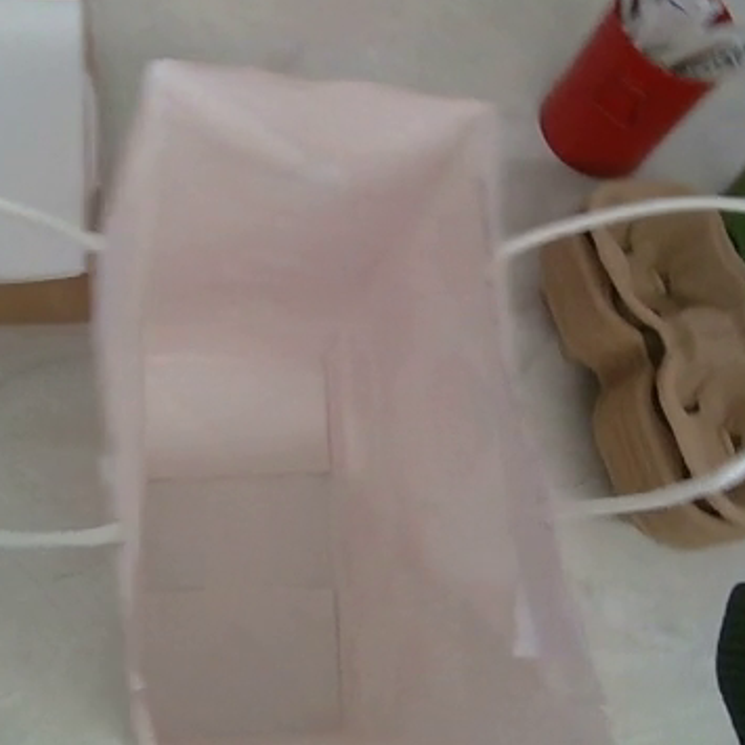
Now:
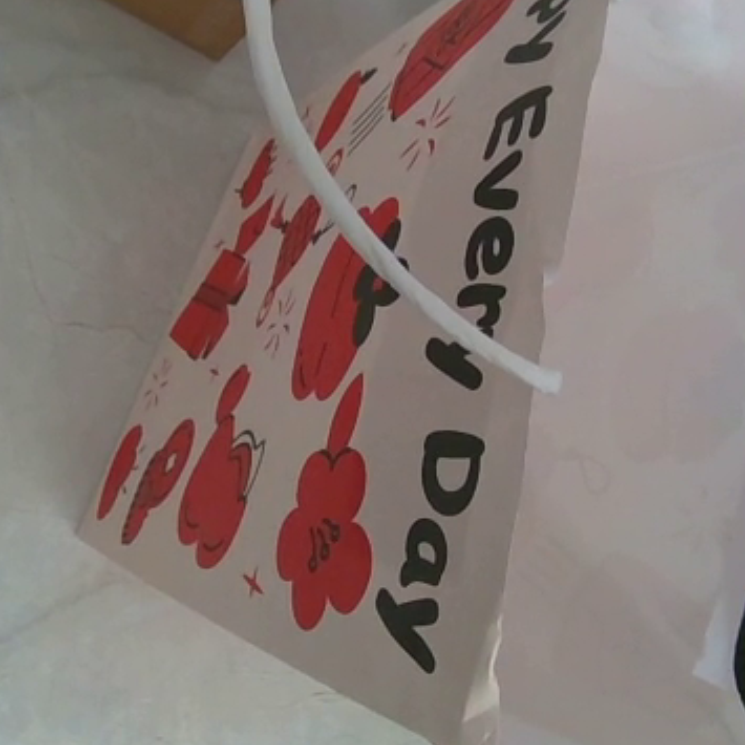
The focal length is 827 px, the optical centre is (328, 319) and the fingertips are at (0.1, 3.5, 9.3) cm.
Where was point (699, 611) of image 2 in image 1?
[509, 598]
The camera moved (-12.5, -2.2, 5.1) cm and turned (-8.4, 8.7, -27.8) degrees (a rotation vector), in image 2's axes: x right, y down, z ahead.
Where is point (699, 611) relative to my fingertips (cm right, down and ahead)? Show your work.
Match in image 1: (509, 598)
Lens distortion: small
Corrected for the turn = (509, 598) rotated by (8.4, -8.7, 27.8) degrees = (266, 490)
Disparity in x = 266 − 699 = -433 px
Pixels from centre = 266 − 328 = -62 px
Depth = (focal length × move right − pixels from centre × move ahead) ÷ disparity = (827 × (-12.5) − (-62) × 5.1) ÷ (-433) = (-10337.5 − (-316.2)) ÷ (-433) = -10021.3 ÷ (-433) = 23.1 cm
Right of the camera ≈ 10.5 cm
Down from the camera ≈ 8.2 cm
Offset = (right, down, depth) − fingertips = (10.5, 8.2, 23.1) − (0.1, 3.5, 9.3) = (10.4, 4.7, 13.8) cm
Is that point where the fingertips would close? no
